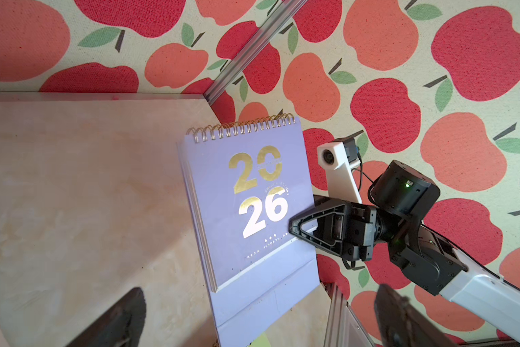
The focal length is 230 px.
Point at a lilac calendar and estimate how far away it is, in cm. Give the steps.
Pixel: (244, 162)
Edge pixels: (237, 123), (271, 323)
Apparent span = sqrt((271 - 237)**2 + (323 - 123)**2) = 203 px
Physical span ~ 20.0 cm
Distance from the camera = focal length * physical span / apparent span = 230 * 20.0 / 203 = 22.7 cm
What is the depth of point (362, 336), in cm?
71.9
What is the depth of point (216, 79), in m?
0.741
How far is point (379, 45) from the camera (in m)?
0.558
